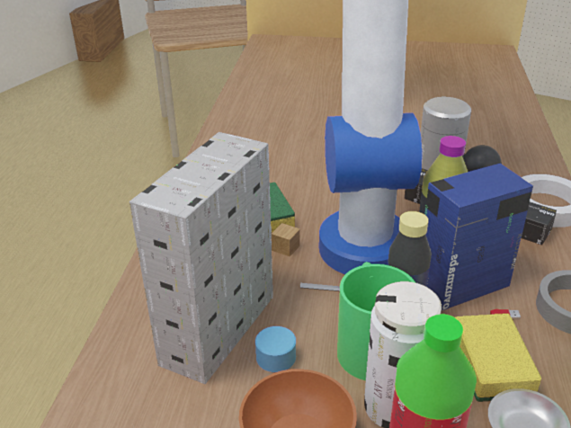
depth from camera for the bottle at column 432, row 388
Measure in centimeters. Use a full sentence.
From the viewpoint of this photo, the bottle at column 432, row 388 is 52.0 cm away.
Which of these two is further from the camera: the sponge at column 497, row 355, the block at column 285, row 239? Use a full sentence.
When the sponge at column 497, row 355 and the block at column 285, row 239 are compared by camera distance, the farther is the block.
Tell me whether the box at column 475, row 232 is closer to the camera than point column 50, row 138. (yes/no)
yes
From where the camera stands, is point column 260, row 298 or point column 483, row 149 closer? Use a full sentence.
Of point column 260, row 298 and point column 483, row 149, the shallower in depth is point column 260, row 298.
